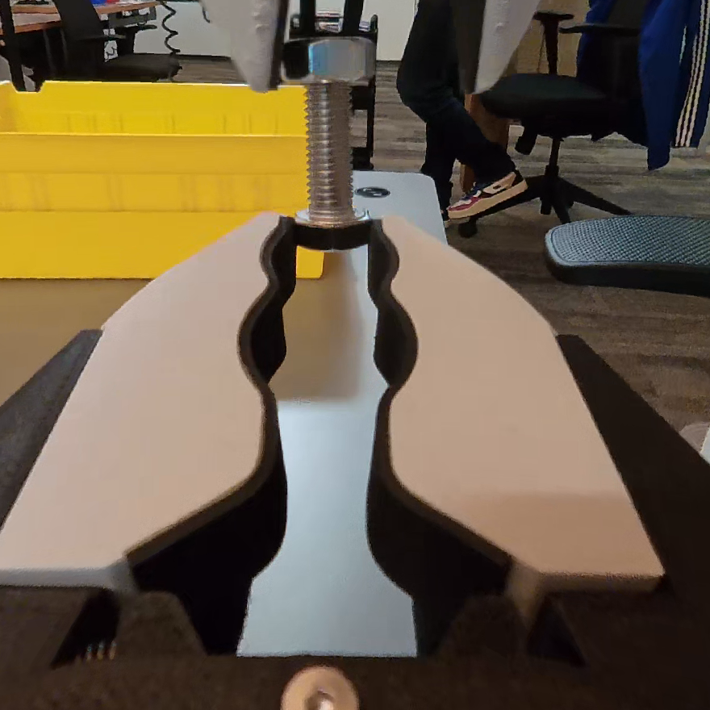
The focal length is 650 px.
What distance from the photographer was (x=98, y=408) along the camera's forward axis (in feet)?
0.27

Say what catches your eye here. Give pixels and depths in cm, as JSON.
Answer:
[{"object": "steel hex-head bolt", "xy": [327, 145], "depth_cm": 12.3}, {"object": "dark nut", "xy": [326, 234], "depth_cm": 12.9}, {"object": "yellow plastic bin", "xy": [94, 179], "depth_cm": 38.2}]

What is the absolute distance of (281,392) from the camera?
1.090ft

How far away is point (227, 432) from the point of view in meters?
0.08

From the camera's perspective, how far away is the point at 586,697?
56 millimetres

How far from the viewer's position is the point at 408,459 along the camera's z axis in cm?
7.8

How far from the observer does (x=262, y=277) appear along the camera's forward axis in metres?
0.10

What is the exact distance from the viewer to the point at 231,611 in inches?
8.78

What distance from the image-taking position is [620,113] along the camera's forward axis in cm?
209.0
